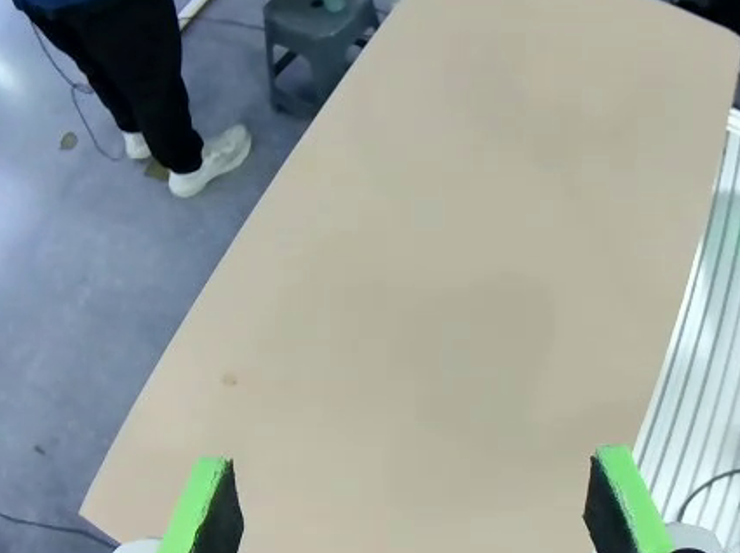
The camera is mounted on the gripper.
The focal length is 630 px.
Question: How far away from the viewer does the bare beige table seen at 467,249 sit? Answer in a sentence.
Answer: It's about 0.840 m away.

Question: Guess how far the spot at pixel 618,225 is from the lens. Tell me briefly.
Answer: Approximately 0.838 m.

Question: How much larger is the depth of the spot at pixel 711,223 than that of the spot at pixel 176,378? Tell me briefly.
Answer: By about 0.182 m.

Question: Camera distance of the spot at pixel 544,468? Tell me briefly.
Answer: Close to 0.712 m.

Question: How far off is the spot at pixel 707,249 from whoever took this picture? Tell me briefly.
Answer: Around 0.961 m.

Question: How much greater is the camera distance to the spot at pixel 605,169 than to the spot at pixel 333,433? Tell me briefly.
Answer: Something like 0.123 m.

